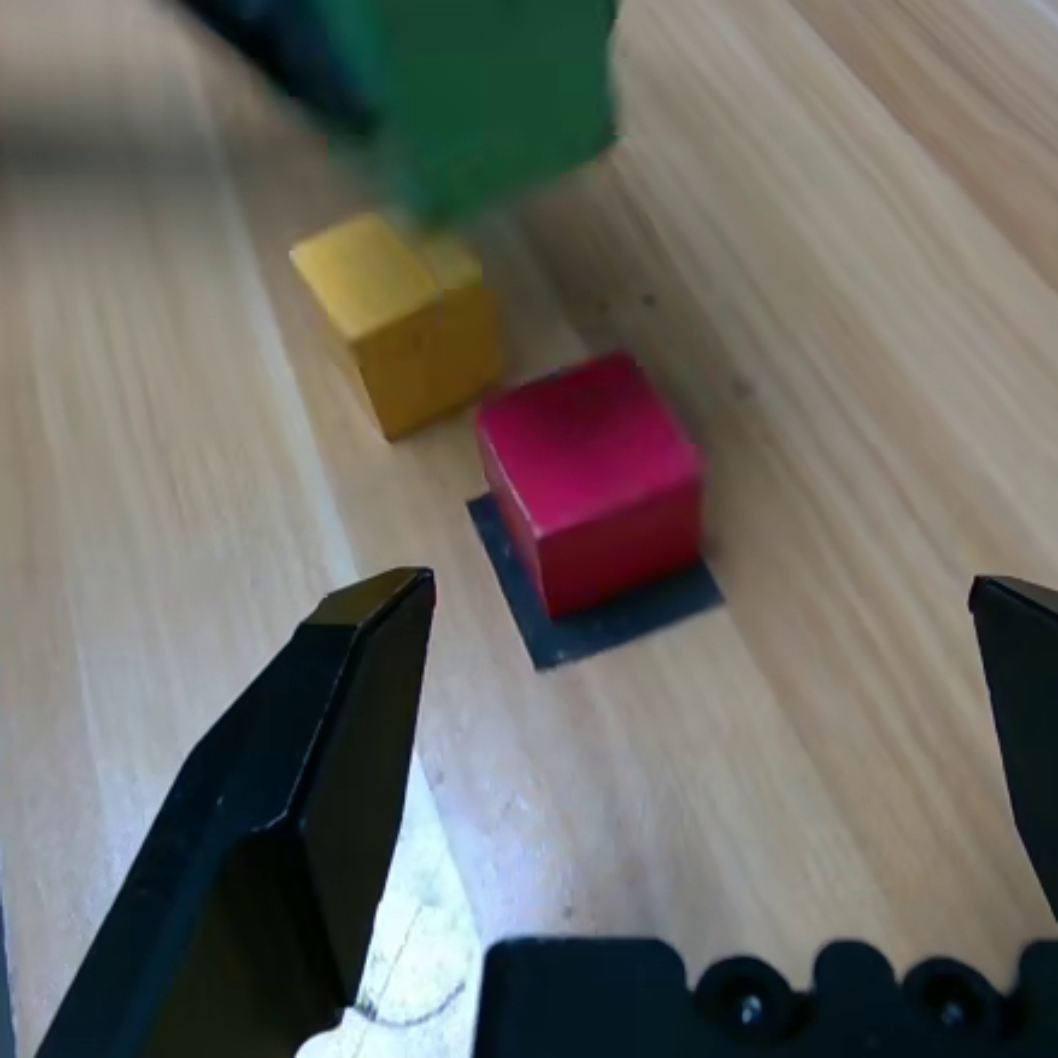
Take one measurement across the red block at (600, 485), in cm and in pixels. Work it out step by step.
Physical size ~ 5.4 cm
Edges: (555, 375), (641, 585)
Apparent size = sqrt((641 - 555)**2 + (585 - 375)**2) = 227 px
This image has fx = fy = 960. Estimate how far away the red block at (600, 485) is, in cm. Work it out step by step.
Depth = focal length * physical size / apparent size = 960 * 5.4 / 227 = 22.8 cm
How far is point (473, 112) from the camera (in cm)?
14.2
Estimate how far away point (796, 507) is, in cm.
24.9
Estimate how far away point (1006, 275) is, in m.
0.29
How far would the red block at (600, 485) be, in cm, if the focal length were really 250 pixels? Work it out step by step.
Depth = focal length * physical size / apparent size = 250 * 5.4 / 227 = 5.9 cm
